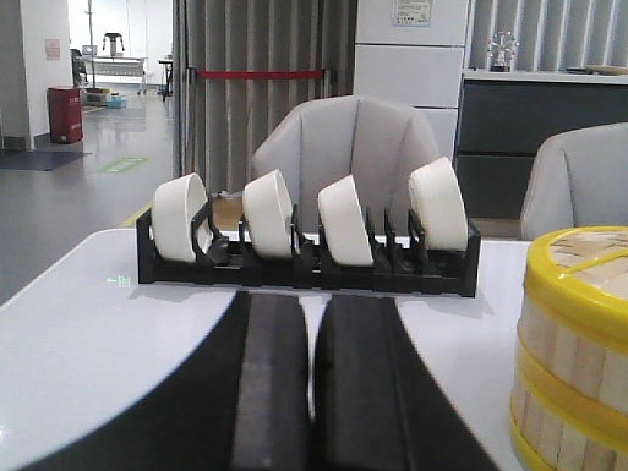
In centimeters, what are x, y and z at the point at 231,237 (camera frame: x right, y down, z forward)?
(-12.2, 0.3, 89.6)

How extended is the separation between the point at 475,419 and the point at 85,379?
0.324 metres

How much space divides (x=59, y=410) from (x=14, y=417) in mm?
32

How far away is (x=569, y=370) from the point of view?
382mm

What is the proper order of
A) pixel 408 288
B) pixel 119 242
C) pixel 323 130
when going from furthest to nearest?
pixel 323 130
pixel 119 242
pixel 408 288

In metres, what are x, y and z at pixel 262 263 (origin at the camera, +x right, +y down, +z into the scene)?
(-0.063, 0.034, 0.736)

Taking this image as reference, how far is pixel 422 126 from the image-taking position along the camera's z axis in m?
1.524

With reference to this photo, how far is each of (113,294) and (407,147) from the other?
0.996 metres

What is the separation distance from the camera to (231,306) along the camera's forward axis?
10.8 cm

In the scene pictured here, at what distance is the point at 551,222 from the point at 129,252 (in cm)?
67.9

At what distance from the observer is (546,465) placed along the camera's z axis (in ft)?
1.340

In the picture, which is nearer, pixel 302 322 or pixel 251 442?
pixel 251 442

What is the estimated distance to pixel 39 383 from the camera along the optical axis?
512 millimetres

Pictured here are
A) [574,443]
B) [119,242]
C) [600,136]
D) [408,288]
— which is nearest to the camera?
[574,443]

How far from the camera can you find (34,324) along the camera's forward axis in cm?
61.4

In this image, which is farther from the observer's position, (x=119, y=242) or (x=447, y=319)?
(x=119, y=242)

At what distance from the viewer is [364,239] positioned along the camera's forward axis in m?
0.710

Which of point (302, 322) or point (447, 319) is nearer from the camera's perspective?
point (302, 322)

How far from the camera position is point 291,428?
8.1cm

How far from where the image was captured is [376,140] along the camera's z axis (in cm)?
157.6

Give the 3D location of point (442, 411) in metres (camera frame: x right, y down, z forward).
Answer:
(0.018, 0.024, 0.085)

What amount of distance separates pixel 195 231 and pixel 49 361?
0.234 m

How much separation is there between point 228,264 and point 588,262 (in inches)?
17.89
